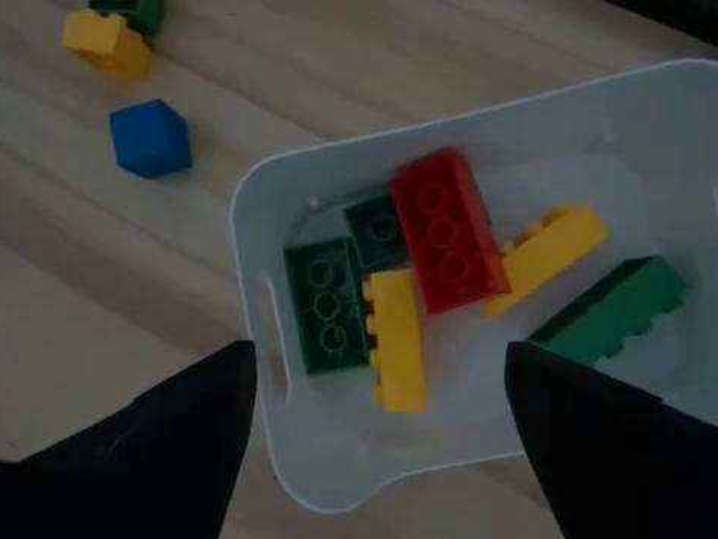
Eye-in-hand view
Looking down the gripper's axis, the fingertips are behind the green brick at [322, 264] by 5.3 inches.
Looking down the gripper's axis, the fingertips are behind the yellow block at [565, 236] by 4.5 inches.
The arm's lateral step to align the jaws with the yellow block at [565, 236] is 3.5 inches right.
To bring the tool in line with the green brick at [322, 264], nudge it left.
